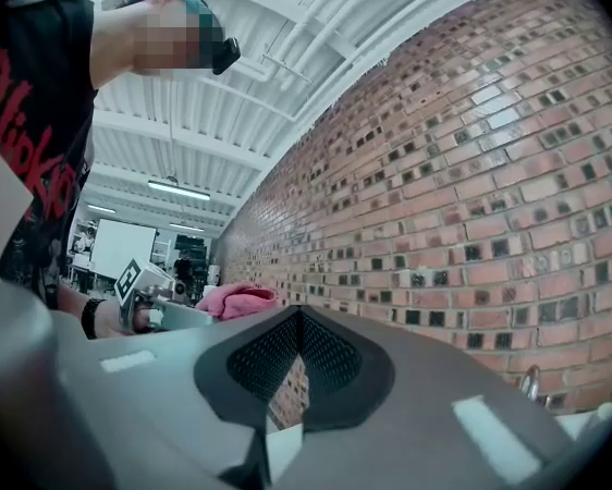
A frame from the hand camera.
Q1. In this picture, how far from the camera is point (272, 178)?
A1. 1.76 meters

Q2. How much more depth does point (258, 121) have than point (327, 246)?
A2. 0.72 meters

Q3. So how far away from us is point (344, 159) in this picture?
A3. 0.83 meters

Q4. As seen in the photo, which lies farther from the camera: point (337, 81) or point (192, 151)?
A4. point (192, 151)

Q5. Work out how far point (209, 218) is from the camera's viewpoint.
A5. 4.06 meters

